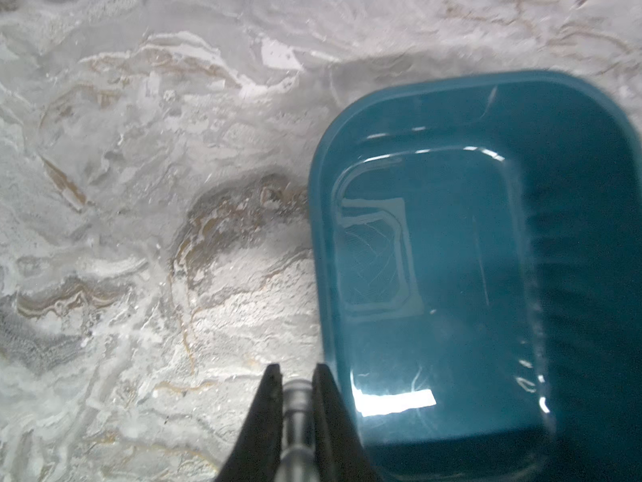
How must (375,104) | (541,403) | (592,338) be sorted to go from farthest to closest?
1. (541,403)
2. (592,338)
3. (375,104)

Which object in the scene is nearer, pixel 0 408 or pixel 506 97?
pixel 506 97

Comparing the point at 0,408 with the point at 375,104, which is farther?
the point at 0,408

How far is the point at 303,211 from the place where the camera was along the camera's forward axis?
0.196m

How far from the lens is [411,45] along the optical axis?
20.0 cm

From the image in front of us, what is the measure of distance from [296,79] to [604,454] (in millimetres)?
289

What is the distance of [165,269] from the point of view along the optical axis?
19.1 centimetres

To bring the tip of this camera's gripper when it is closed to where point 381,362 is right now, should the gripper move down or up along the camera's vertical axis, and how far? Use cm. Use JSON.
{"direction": "down", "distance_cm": 3.3}

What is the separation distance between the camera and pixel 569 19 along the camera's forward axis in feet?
0.676

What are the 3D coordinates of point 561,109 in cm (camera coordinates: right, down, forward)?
(12.6, -6.5, 14.9)

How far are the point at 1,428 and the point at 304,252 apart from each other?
0.824ft

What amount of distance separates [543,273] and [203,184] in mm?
242

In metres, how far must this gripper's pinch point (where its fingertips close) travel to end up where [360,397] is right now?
0.116

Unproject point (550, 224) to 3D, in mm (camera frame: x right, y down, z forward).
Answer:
(145, -10, 183)

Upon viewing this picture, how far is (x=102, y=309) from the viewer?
0.188 metres

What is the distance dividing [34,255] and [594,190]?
364 millimetres

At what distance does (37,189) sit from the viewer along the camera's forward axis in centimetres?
18.5

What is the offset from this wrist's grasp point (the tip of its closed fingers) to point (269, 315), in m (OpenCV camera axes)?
(-0.031, 0.004, 0.098)

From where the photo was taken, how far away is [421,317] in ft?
0.644

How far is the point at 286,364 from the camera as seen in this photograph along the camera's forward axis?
19.5cm

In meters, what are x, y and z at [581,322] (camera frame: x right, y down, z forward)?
(0.154, 0.045, 0.175)

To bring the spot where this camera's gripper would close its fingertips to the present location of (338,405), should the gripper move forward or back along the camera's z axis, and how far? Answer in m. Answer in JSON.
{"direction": "back", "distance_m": 0.021}

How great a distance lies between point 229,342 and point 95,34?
243 millimetres

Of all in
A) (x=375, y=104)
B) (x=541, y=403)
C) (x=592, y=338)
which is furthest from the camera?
(x=541, y=403)

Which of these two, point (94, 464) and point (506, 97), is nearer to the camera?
point (506, 97)

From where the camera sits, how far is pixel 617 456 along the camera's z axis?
0.166 meters

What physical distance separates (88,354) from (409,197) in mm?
256
